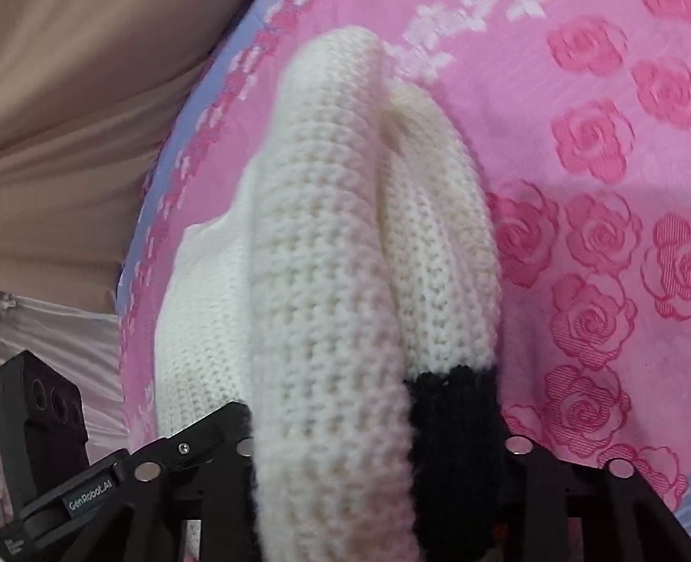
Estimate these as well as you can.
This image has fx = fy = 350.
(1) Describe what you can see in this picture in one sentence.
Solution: A chunky white knitted garment with a black section is bunched up between the arms of a black gripper, above a pink sheet patterned with roses.
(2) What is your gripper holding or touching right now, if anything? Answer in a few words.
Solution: A white and black knitted garment
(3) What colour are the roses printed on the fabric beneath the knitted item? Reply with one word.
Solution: Pink
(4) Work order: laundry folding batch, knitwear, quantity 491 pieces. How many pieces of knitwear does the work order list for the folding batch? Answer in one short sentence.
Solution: The work order lists 491 pieces.
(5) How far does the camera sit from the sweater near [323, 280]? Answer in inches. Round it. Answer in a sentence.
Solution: I'd say 3 inches.
